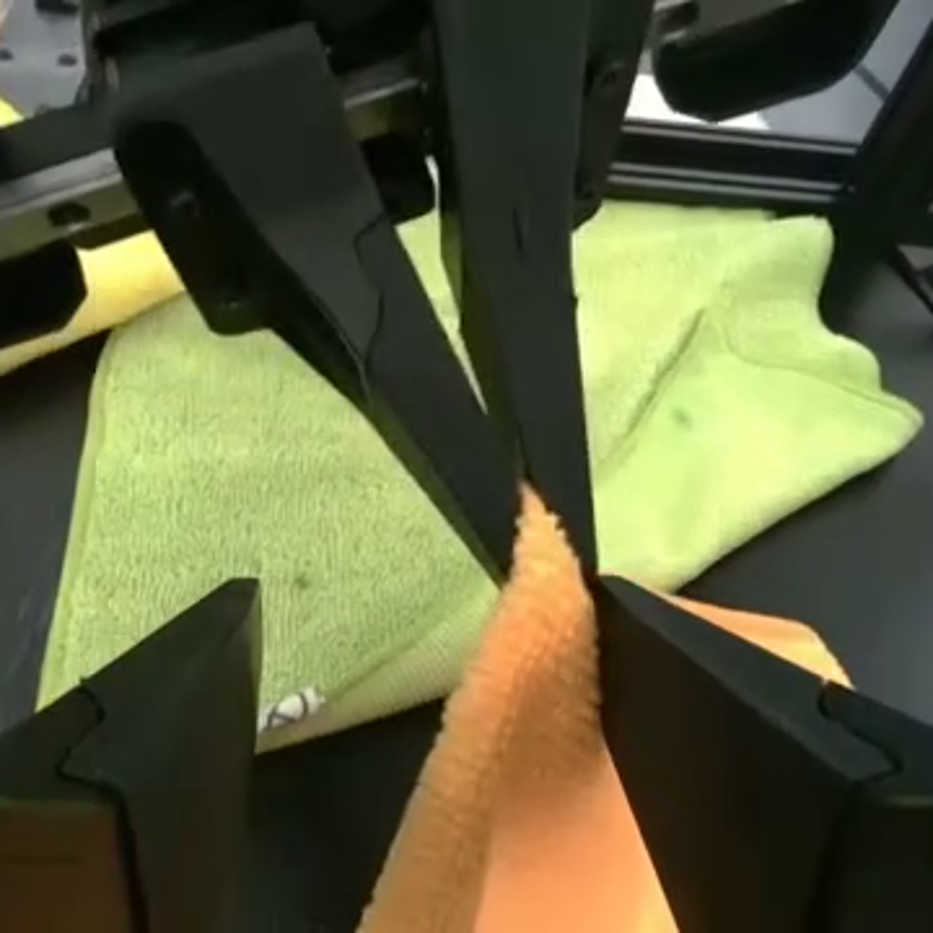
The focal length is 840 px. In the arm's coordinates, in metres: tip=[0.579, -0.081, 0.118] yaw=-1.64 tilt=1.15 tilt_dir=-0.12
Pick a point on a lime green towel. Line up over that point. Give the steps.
Lime green towel: at (244, 480)
Going straight down, the gripper lands at: (336, 913)
Offset right in the image ~ -0.032 m
Offset up in the image ~ 0.120 m
Image right, in the arm's axes = (cos(yaw), sin(yaw)) = (cos(-1.64), sin(-1.64)) = (-0.069, -0.998)
Image up, in the arm's axes = (-sin(yaw), cos(yaw)) = (0.998, -0.069)
Move = offset right * image right + offset up * image up = -0.032 * (-0.069, -0.998) + 0.120 * (0.998, -0.069) = (0.122, 0.024) m
Goal = tip + move = (0.579, -0.081) + (0.122, 0.024) = (0.701, -0.057) m
Distance to move = sqrt(0.122**2 + 0.024**2) = 0.124 m
Lined up already (within 0.02 m)? 0.124 >= 0.02, so no
